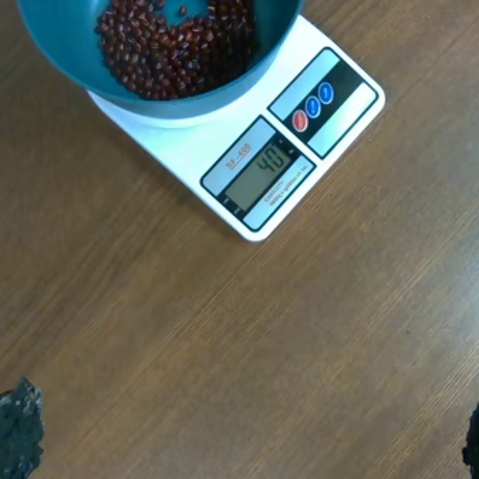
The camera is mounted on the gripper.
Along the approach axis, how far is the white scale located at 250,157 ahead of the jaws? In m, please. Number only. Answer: 0.260
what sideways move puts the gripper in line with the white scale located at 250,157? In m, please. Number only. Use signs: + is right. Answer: -0.008
